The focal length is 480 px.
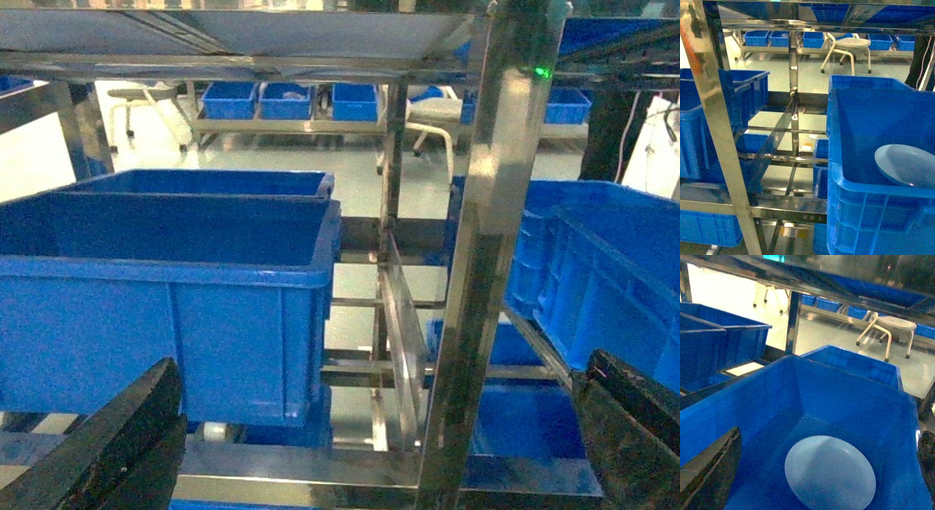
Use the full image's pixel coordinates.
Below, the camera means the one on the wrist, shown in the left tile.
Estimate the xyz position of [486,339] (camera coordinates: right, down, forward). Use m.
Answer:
(0.107, 0.062, 0.350)

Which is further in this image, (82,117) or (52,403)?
(82,117)

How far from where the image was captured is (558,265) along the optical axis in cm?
62.6

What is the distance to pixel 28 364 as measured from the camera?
1.549 feet

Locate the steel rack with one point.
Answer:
[485,268]

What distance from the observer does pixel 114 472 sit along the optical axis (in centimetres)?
7.8

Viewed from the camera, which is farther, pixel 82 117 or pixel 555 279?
pixel 82 117

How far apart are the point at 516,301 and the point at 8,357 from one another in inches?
26.56

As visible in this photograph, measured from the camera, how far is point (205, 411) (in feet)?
1.57

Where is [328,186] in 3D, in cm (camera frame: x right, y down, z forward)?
(-2.4, -13.6, 94.3)

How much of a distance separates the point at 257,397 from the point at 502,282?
0.880 feet

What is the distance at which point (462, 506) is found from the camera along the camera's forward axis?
43.8cm

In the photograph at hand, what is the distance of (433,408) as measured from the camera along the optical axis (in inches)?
15.06

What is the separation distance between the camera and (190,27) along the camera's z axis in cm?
32.7

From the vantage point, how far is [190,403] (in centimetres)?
47.6

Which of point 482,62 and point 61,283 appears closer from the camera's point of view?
point 482,62

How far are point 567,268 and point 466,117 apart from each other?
372 mm

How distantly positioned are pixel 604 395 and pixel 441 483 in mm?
379
